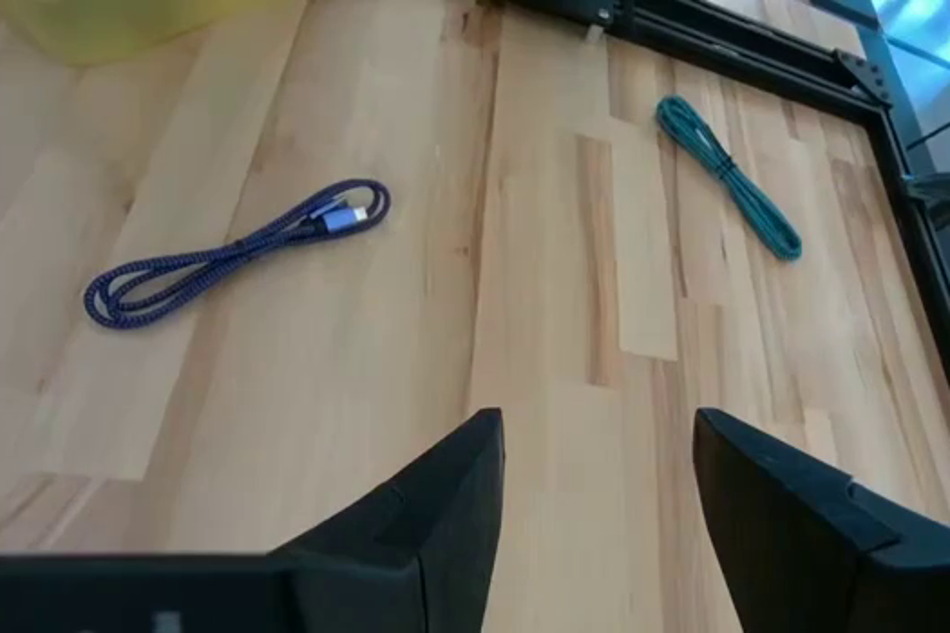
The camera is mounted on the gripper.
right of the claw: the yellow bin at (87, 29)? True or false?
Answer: false
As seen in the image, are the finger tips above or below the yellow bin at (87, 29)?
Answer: In the image, the finger tips are below the yellow bin at (87, 29).
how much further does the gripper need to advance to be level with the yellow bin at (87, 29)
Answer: 10in more.
